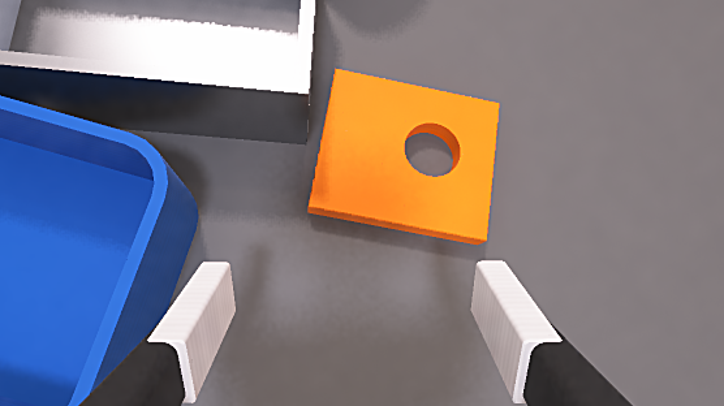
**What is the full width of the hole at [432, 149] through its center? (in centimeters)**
3.0

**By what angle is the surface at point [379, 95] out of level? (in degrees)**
0

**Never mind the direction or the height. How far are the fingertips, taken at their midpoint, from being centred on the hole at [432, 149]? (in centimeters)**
9.0

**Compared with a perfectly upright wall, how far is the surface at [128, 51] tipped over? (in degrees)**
90

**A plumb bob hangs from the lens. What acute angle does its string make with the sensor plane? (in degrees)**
72

